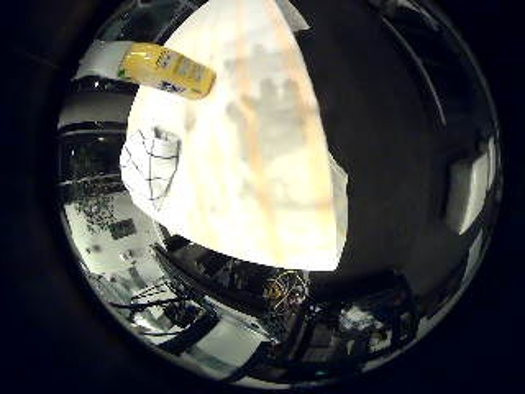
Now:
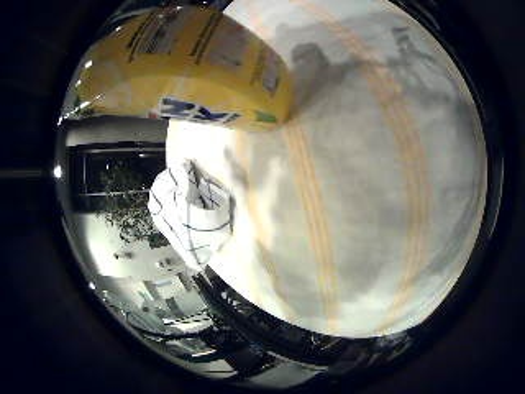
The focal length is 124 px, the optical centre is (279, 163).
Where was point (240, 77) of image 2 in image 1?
[185, 76]
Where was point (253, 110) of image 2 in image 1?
[190, 87]
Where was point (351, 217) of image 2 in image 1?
[224, 131]
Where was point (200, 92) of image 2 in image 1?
[173, 80]
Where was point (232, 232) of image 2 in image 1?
[177, 166]
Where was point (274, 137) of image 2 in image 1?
[202, 101]
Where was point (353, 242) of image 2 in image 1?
[225, 144]
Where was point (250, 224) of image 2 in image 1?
[187, 153]
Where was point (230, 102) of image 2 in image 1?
[182, 84]
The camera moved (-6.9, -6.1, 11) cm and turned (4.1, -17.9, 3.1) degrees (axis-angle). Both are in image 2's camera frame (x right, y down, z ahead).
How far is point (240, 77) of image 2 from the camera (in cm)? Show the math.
Same point in image 1: (185, 76)
Lens distortion: too large to triangulate
Depth ≈ 4.2 cm
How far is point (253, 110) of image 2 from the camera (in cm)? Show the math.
Same point in image 1: (190, 87)
Lens distortion: too large to triangulate
Depth ≈ 6.1 cm
